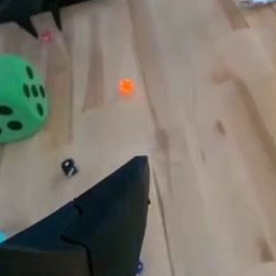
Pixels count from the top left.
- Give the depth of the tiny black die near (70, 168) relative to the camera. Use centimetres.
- Its depth is about 39.9 centimetres.
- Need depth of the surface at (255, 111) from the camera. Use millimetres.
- It's 388 millimetres away.
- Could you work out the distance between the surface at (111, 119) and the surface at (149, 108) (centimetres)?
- It's about 4.8 centimetres.
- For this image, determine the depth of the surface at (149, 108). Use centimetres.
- Depth: 43.6 centimetres.
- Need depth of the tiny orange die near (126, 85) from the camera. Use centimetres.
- The tiny orange die near (126, 85) sits about 46.6 centimetres away.
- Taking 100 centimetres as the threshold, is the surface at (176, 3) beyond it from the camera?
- No
